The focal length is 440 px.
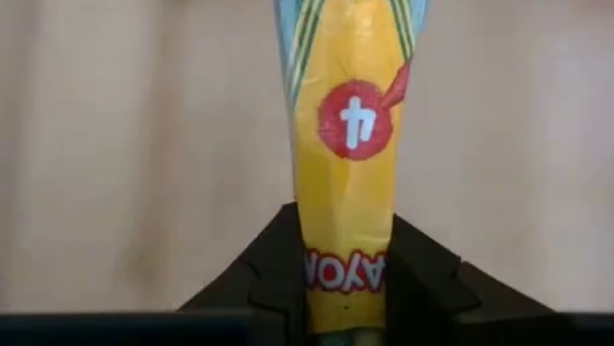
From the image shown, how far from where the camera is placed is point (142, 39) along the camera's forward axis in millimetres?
147

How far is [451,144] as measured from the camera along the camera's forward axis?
7.46 inches

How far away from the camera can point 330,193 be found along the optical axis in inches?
3.08

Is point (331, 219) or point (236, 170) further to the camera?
point (236, 170)

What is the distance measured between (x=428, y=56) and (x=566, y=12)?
0.294 ft

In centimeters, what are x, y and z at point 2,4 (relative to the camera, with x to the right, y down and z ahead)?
(-9.8, -5.4, 13.2)

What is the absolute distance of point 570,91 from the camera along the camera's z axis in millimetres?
217

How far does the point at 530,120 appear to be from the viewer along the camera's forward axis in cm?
20.6

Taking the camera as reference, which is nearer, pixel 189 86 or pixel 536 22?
pixel 189 86

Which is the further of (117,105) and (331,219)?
(117,105)

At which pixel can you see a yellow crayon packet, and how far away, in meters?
[350, 106], 0.074 meters

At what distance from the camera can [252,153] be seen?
0.159 meters

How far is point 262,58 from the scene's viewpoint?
6.36 inches

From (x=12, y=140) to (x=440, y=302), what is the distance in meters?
0.134

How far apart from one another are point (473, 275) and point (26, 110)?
136 mm

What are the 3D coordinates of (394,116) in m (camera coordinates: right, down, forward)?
(0.016, -0.010, 0.078)

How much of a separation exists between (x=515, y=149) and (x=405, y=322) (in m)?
0.153

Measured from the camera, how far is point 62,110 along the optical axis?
137 mm
